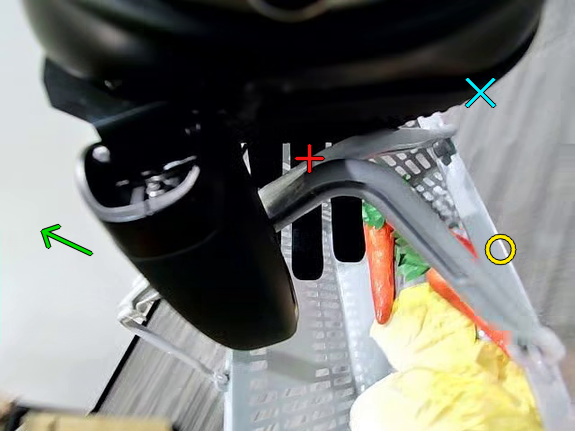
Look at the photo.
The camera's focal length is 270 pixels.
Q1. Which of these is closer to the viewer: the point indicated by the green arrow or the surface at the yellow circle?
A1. the surface at the yellow circle

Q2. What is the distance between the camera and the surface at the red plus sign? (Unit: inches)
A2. 3.4 inches

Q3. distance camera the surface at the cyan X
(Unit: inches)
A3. 2.5 inches

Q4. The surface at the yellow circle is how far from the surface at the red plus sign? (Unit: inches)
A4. 6.4 inches

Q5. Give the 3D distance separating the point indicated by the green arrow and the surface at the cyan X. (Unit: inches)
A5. 75.8 inches

